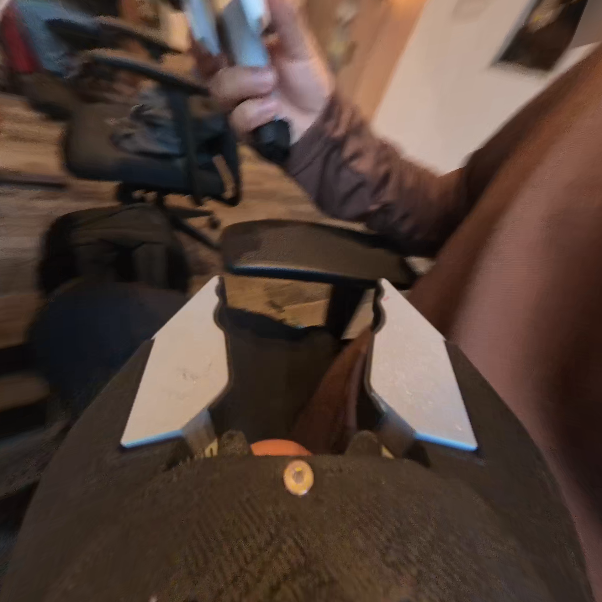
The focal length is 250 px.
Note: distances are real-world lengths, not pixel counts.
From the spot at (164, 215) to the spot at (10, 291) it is 0.648 metres.
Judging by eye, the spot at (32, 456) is 0.578 metres from the camera.
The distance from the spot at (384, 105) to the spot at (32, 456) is 3.218 metres.
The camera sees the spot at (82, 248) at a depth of 0.514 metres.
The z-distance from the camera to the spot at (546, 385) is 0.122 metres.
